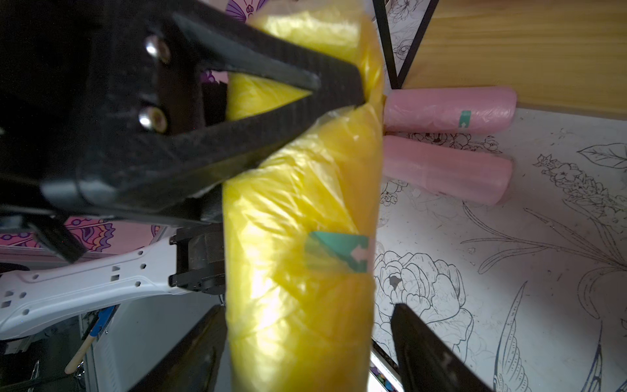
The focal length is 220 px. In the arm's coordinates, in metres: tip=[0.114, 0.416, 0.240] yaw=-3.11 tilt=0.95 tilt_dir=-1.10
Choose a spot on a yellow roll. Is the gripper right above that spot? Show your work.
Yellow roll: pixel (299, 211)
Going straight down, the gripper lands at: (399, 294)
Error right in the image ≈ 0.017 m, ignoring height (the point only appears left of the landing spot because of the viewpoint)
Error up in the image ≈ 0.033 m
Image right, in the arm's axes = (cos(yaw), sin(yaw)) = (cos(-3.11), sin(-3.11)) = (-1.000, -0.032)
Image up, in the arm's axes = (-sin(yaw), cos(yaw)) = (0.032, -1.000)
Move = error right · image right + error up · image up = 0.017 · (-1.000, -0.032) + 0.033 · (0.032, -1.000) = (-0.016, -0.034) m
New position = tip + move = (0.114, 0.416) + (-0.016, -0.034) = (0.098, 0.382) m
Distance to move = √((-0.016)² + (-0.034)²) = 0.038 m
Lined up (within 0.02 m)? 0.038 ≥ 0.02, so no
